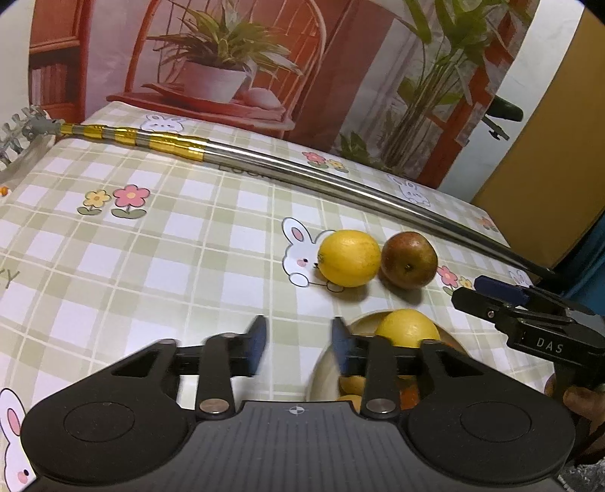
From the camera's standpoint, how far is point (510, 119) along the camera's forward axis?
73.1 cm

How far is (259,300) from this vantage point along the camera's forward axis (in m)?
0.239

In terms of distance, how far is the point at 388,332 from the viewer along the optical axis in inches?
8.11

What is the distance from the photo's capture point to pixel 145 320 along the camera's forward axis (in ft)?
0.618

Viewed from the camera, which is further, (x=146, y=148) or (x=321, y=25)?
(x=321, y=25)

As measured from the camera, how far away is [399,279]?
29.0 cm

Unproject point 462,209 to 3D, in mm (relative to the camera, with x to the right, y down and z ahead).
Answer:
(388, -106, 574)

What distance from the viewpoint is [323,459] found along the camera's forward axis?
44 millimetres

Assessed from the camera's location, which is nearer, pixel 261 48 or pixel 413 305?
pixel 413 305

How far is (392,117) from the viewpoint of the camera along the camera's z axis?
0.645 meters

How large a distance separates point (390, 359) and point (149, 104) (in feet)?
2.302

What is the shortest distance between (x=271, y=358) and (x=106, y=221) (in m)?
0.203

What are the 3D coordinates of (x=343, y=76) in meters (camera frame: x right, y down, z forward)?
(0.108, -0.416, 0.557)

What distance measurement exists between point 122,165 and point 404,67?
63.8 cm

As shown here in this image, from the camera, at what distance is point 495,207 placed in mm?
631

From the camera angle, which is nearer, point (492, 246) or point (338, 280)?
point (338, 280)

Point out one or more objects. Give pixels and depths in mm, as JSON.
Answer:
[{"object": "long metal pole", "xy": [303, 178], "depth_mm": 365}, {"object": "table", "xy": [151, 242], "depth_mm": 236}, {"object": "reddish-brown apple", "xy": [408, 260], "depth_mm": 280}, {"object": "lemon", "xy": [349, 257], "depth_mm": 248}]

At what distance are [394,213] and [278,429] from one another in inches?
15.53
